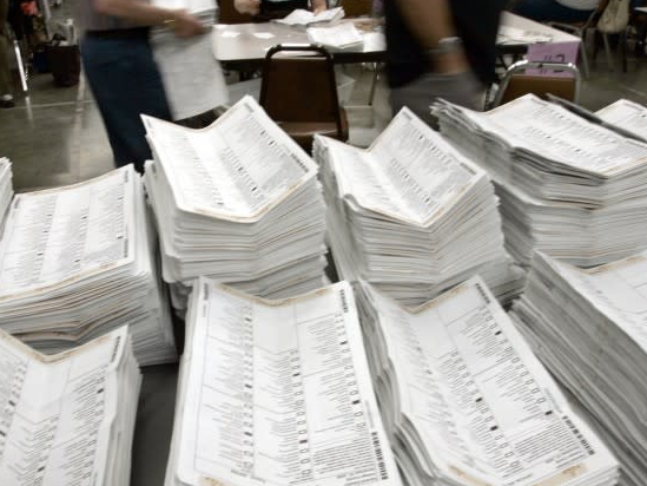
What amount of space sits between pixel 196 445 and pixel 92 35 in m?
1.72

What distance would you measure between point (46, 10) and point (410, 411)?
19.7ft

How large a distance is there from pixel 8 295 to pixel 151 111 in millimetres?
1343

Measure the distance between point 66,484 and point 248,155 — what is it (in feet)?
2.03

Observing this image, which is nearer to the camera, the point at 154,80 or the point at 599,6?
the point at 154,80

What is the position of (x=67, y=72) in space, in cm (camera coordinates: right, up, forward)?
(-225, 150, 495)

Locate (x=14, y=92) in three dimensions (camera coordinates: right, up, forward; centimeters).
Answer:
(-266, 129, 481)

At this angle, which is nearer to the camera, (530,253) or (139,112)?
(530,253)

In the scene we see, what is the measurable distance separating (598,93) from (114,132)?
4.29m

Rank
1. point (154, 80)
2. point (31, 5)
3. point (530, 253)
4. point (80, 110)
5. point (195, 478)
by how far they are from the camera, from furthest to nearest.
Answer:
point (31, 5) → point (80, 110) → point (154, 80) → point (530, 253) → point (195, 478)

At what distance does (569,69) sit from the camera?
2.34 meters

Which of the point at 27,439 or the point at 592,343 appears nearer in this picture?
the point at 27,439

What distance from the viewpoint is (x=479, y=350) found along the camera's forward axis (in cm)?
88

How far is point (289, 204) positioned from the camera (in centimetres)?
90

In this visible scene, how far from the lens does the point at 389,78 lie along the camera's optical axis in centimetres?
158

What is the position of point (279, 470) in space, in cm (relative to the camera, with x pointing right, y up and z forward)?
(-5, -25, 64)

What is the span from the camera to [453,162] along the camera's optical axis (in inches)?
40.2

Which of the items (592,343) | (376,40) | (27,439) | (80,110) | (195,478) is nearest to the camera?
(195,478)

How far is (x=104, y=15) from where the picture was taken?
73.0 inches

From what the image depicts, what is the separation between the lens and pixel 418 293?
1.00 meters

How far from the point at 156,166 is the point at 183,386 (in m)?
0.50

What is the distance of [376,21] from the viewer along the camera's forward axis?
3.42 m

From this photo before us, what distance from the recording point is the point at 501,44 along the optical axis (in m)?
3.12
